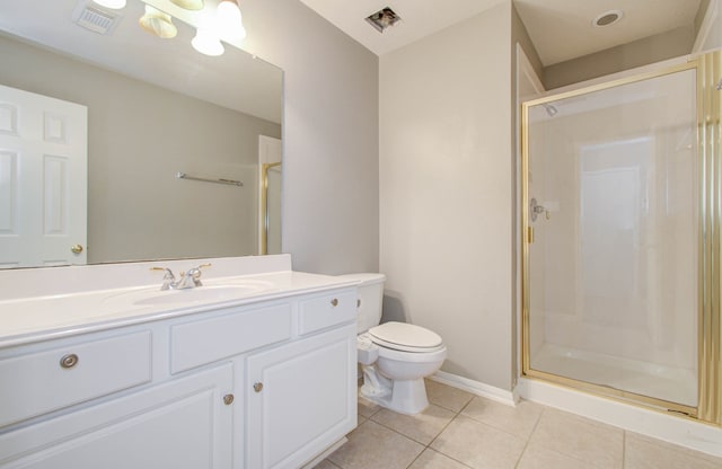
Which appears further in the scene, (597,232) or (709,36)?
(597,232)

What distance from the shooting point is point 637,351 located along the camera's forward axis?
2.02 m

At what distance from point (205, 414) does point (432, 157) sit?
1911 mm

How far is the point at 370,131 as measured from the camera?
2340 millimetres

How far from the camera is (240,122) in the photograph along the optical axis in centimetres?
157

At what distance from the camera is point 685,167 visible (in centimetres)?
176

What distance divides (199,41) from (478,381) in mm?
2429

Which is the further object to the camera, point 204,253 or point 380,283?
point 380,283

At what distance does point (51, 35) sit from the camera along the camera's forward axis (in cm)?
105

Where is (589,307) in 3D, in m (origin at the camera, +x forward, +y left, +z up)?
(2.28, -1.71, -0.55)

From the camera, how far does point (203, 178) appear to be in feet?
4.69

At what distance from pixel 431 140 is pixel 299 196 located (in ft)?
3.39

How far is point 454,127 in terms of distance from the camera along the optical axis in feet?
6.72

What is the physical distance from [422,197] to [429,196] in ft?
0.17

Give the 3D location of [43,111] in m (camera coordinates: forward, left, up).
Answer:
(1.02, 1.06, 0.41)

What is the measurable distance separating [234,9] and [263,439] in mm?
1754

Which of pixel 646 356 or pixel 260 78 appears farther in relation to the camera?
pixel 646 356

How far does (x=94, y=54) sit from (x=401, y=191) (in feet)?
5.86

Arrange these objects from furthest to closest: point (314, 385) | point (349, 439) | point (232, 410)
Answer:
point (349, 439) → point (314, 385) → point (232, 410)

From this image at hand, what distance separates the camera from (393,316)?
92.7 inches

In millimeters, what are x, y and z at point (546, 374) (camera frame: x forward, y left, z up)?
(1883, -1149, -869)

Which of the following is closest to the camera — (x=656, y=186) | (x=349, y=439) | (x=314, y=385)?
(x=314, y=385)

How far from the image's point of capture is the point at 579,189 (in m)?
2.33
